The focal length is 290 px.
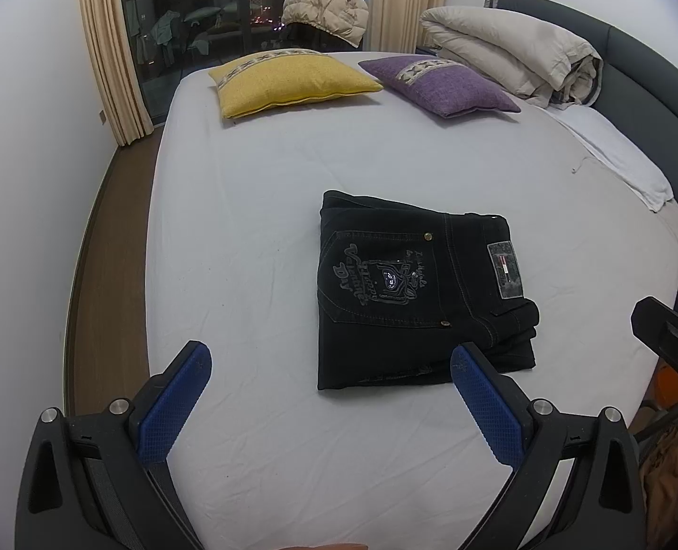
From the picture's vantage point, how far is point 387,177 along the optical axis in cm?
52.0

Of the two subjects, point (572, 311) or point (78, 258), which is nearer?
point (572, 311)

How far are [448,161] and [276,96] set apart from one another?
0.46 meters

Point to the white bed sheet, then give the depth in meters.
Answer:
[245, 250], 0.398 meters

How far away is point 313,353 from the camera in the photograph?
12.10 inches

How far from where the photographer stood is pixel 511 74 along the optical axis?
38.18 inches

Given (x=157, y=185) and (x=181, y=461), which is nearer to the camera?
(x=181, y=461)

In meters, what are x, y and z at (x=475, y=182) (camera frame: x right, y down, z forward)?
(0.277, -0.186, 0.531)

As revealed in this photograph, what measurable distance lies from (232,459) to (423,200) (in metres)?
0.47

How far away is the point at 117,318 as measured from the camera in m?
1.03

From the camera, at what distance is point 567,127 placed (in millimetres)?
888

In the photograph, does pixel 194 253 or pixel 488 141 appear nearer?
pixel 194 253

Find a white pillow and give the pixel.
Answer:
(623, 160)

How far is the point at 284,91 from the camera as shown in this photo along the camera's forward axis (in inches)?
25.61

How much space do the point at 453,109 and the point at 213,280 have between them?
2.450 ft

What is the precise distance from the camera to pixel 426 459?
0.24 meters

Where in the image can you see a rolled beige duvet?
(514, 56)

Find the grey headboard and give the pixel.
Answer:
[661,80]

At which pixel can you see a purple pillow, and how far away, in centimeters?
(439,84), 68.7 centimeters

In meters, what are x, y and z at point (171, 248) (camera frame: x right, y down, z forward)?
(-0.255, -0.040, 0.397)

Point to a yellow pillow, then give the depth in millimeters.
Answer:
[292,80], 652 millimeters

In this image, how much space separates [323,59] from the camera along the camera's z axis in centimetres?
72.8

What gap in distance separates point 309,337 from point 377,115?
65.3 centimetres
